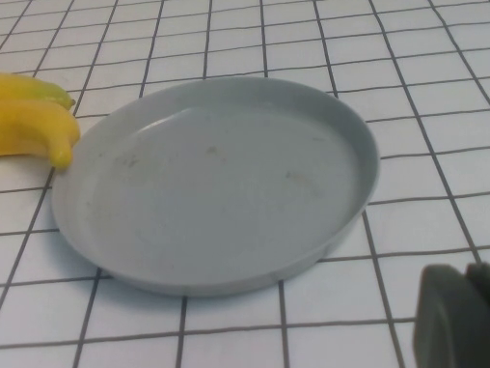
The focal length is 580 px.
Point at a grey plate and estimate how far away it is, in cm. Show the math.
Location: (176, 277)
Edge pixels: (52, 205), (378, 169)
Size in pixels = √((378 − 52)² + (205 − 169)²) = 328 px
True size ≈ 18.6 cm
Depth = focal length × true size / size in pixels = 580 × 18.6 / 328 = 32.9 cm
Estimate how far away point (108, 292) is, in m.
0.31
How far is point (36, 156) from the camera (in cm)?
40.8
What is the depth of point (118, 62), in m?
0.50
